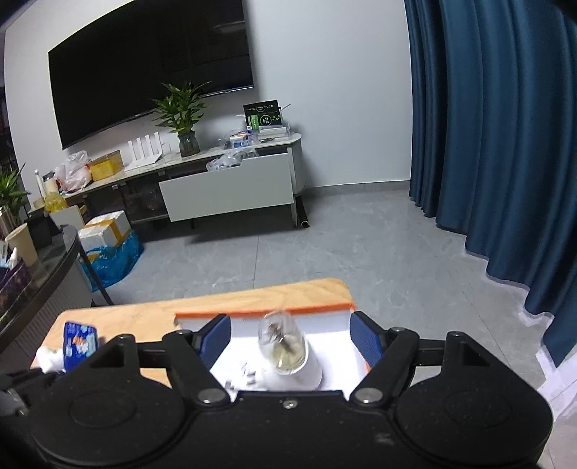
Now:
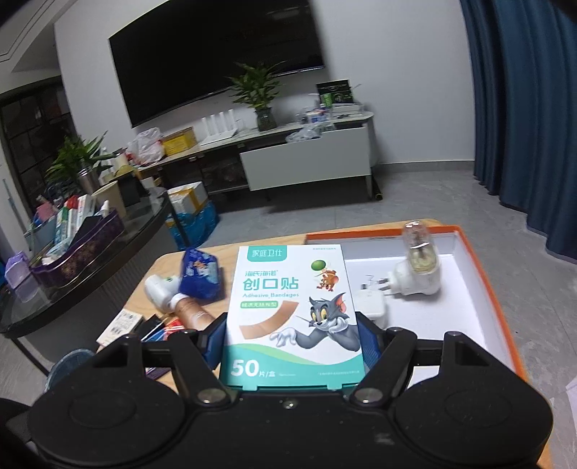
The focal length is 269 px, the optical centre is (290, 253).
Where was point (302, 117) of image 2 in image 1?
[225, 141]
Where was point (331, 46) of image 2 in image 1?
[263, 64]
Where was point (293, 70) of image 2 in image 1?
[220, 91]
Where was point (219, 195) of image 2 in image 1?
[142, 224]
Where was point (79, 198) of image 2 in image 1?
out of view
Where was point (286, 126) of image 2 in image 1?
[209, 151]
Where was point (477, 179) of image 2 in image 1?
[413, 200]
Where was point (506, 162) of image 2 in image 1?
[444, 184]
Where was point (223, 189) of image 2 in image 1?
[145, 218]
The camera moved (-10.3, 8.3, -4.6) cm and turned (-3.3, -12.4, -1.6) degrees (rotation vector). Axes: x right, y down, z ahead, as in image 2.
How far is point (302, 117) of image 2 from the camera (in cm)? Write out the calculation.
Same point in image 1: (225, 141)
Lens distortion: too large to triangulate
Depth: about 133.6 cm
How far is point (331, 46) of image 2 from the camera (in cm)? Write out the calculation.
Same point in image 1: (263, 64)
Lens distortion: too large to triangulate
Depth: about 121.6 cm
